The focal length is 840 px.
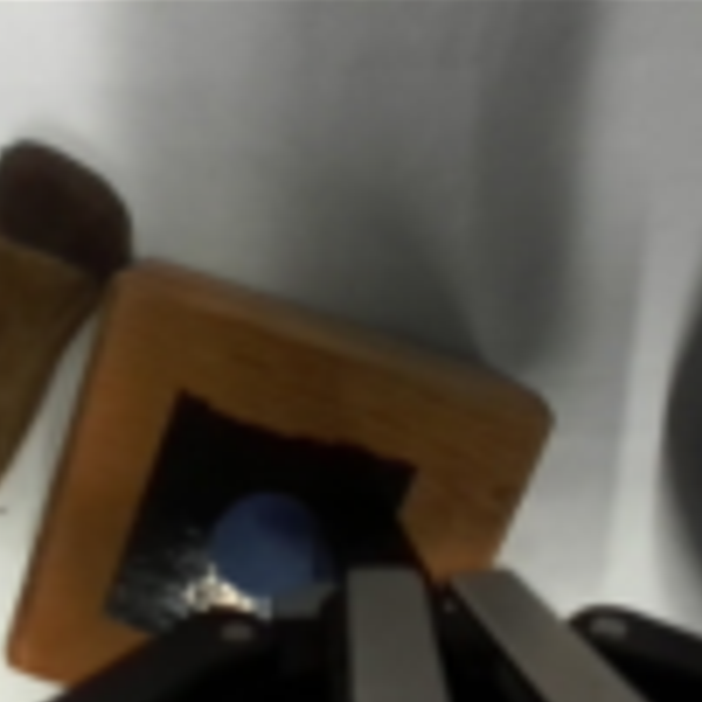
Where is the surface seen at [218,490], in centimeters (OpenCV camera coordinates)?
(-2.6, 2.8, 16.5)

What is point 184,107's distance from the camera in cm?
19.0

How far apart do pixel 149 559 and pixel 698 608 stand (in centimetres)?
14.7

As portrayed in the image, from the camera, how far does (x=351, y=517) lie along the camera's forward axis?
0.171 meters

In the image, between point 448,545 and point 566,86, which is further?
point 566,86

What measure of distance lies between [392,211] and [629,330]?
0.063 meters

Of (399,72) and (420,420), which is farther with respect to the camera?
(399,72)

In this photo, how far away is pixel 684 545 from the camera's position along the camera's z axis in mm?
227

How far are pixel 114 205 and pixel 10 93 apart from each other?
37mm

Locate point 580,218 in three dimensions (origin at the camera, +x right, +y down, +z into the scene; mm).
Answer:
(51, -29, 209)

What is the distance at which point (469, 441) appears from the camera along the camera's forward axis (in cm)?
17.2

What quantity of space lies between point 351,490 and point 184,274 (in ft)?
0.190

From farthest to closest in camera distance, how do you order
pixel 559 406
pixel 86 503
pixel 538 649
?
pixel 559 406, pixel 86 503, pixel 538 649

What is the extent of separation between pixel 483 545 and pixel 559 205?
0.082 metres

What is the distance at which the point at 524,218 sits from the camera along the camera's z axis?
207 mm

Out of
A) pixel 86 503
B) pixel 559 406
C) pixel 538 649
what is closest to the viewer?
pixel 538 649

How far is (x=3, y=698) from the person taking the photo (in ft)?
0.664

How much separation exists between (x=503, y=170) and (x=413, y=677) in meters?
0.137

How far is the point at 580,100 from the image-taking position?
0.205 m

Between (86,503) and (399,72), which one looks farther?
(399,72)

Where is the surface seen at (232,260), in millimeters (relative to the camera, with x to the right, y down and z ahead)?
(-28, -21, 197)

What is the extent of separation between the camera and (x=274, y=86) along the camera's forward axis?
0.193m

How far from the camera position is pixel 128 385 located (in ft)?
0.519
